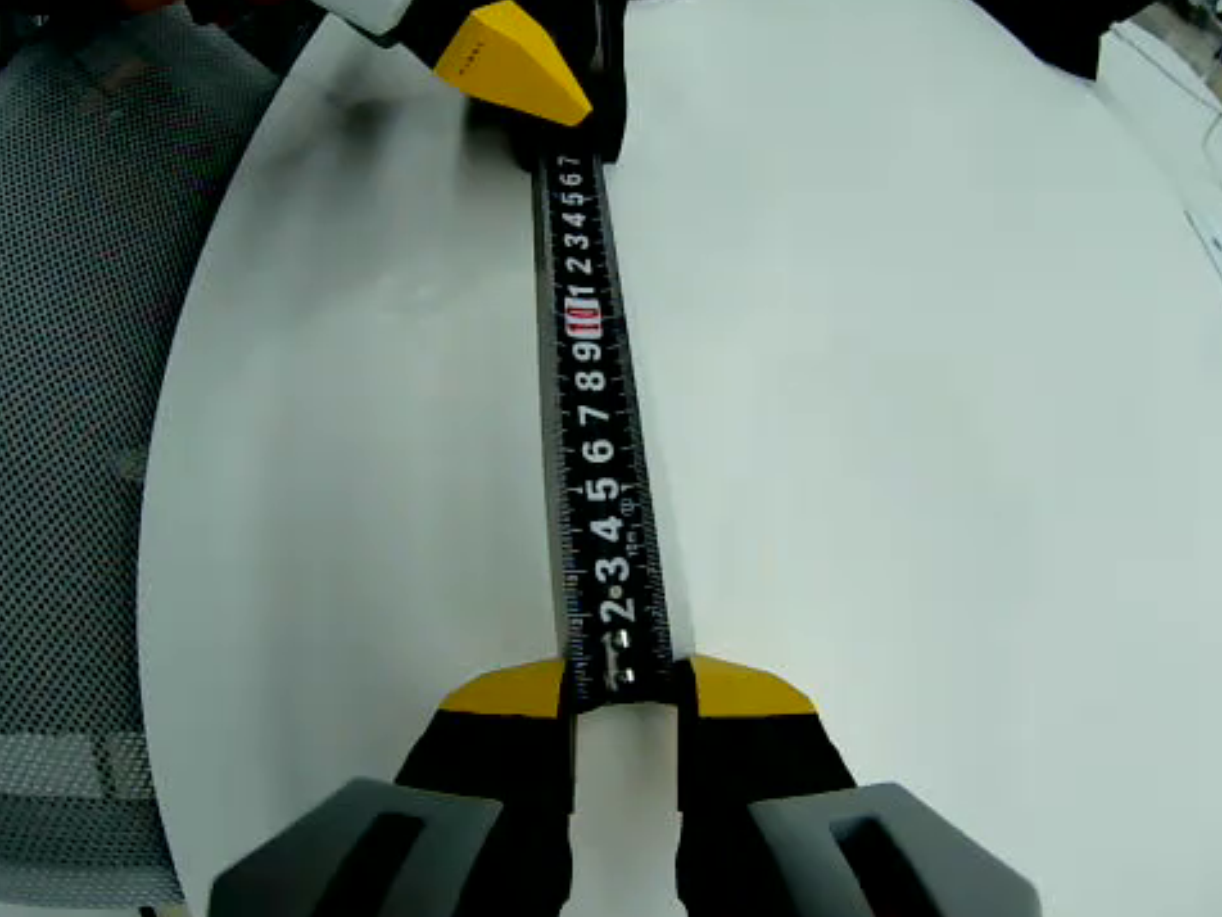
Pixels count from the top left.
the black white-numbered blade at (604, 532) grasp width: 2.2 cm.
